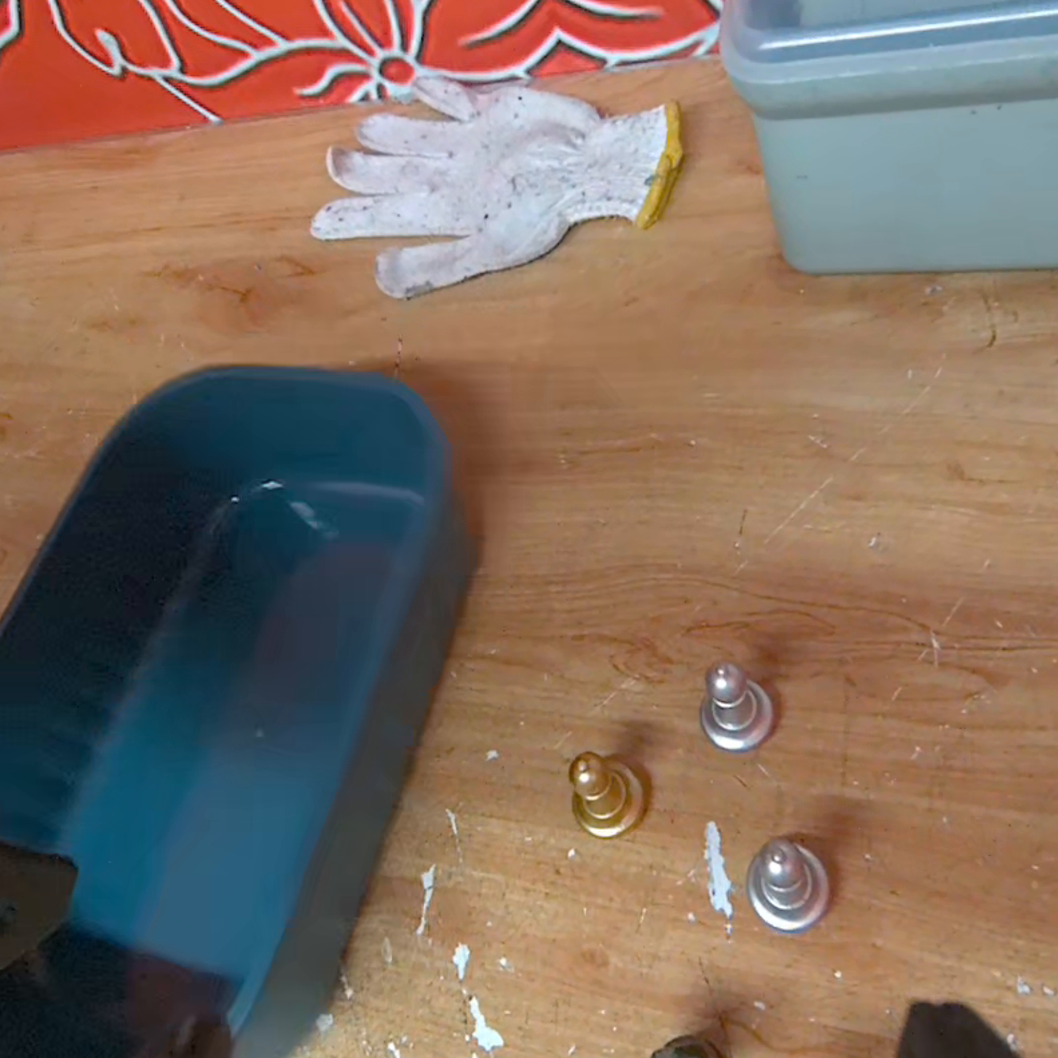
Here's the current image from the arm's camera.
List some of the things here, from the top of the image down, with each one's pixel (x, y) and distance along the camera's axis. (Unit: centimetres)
white glove: [515, 166]; 49.2 cm
gold chess pawn: [609, 796]; 30.2 cm

